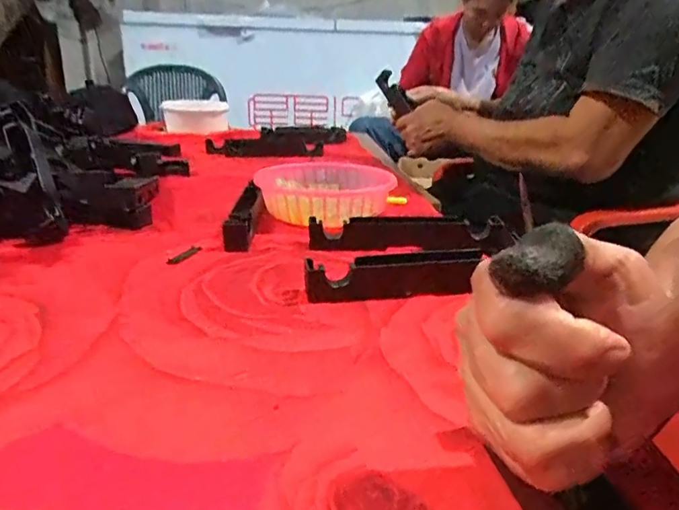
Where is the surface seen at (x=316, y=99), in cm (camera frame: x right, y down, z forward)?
(-12.1, -83.4, 264.4)

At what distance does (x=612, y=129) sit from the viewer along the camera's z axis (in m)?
0.64

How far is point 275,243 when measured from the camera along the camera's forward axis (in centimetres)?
52.3

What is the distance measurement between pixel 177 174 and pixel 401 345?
1.943 feet

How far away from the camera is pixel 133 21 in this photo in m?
2.01

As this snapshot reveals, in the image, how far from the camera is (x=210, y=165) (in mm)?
873

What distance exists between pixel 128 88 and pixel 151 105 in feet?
0.60

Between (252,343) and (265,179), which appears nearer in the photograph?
(252,343)

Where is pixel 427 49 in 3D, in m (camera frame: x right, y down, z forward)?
(0.331, -0.768, 1.847)

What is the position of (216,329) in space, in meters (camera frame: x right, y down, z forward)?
(-0.086, 0.052, 0.343)

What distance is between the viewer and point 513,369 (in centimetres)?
16.4

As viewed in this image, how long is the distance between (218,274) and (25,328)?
0.493ft

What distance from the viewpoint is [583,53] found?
691 millimetres

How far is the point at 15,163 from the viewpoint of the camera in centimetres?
53.2

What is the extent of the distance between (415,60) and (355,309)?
1.74 m

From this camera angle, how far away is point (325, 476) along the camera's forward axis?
8.83 inches

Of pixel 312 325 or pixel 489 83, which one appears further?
pixel 489 83

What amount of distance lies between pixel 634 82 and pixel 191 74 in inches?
71.90

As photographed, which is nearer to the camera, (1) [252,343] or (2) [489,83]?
(1) [252,343]

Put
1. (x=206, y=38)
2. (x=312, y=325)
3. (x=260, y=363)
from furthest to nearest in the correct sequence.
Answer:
(x=206, y=38)
(x=312, y=325)
(x=260, y=363)

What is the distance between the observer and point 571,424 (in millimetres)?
165

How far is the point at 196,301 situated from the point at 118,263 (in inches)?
4.10

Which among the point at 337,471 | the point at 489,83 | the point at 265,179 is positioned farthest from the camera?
the point at 489,83
